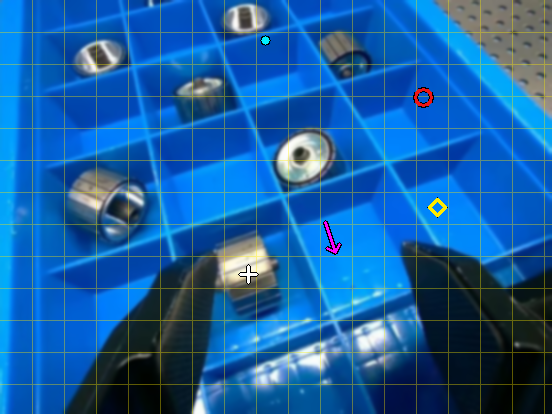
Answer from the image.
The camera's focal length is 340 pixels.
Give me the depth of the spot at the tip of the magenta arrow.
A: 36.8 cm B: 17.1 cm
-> B
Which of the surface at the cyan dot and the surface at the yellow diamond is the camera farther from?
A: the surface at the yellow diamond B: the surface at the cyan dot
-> B
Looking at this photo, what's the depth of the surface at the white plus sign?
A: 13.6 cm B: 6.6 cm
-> A
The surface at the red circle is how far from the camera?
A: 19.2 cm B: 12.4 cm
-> A
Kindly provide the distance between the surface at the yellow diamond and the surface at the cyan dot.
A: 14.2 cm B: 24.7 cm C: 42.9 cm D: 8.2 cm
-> A
